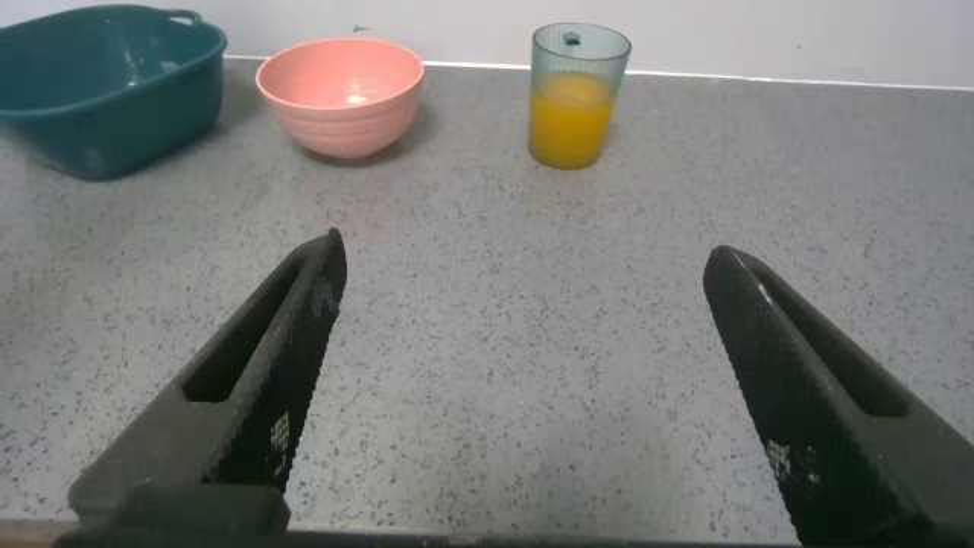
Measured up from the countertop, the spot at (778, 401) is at 18.2 centimeters.
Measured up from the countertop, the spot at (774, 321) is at 18.9 centimeters.
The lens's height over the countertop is 26.1 centimeters.
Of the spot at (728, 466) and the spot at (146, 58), the spot at (146, 58) is higher.
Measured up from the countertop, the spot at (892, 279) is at 0.0 centimeters.
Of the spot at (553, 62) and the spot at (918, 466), the spot at (553, 62) is lower.
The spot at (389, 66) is 5.6 centimeters above the countertop.
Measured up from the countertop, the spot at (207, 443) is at 19.5 centimeters.
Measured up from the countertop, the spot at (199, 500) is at 19.8 centimeters.
